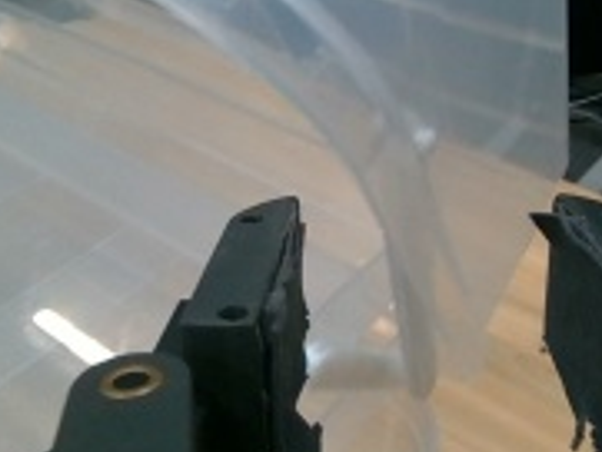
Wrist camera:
[request] If I'm looking through this camera, how far away is point x=560, y=277? [metres] Use a full sentence.
[reply] From the lens, point x=560, y=277 is about 0.097 metres away.
[request] From this vantage point, how far off is point x=104, y=433? [metres] Use a full sentence.
[reply] The z-distance from the camera to point x=104, y=433 is 0.065 metres.
[request] When you look at this photo, can you tell me which of the two, point x=463, y=390 or point x=108, y=427, is positioned farther away from the camera that took it? Use a full sentence.
[reply] Depth comparison of point x=463, y=390 and point x=108, y=427: the farther is point x=463, y=390.
[request] Taking 0.18 metres as the threshold, is point x=254, y=447 beyond it from the camera?
[reply] no
[request] Estimate the distance between the camera and point x=148, y=400. [metres] Use a full sentence.
[reply] Measured from the camera, point x=148, y=400 is 0.069 metres away.
[request] What's the distance from my viewpoint to point x=167, y=397? [metres] Use a full sentence.
[reply] Point x=167, y=397 is at a depth of 0.069 metres.
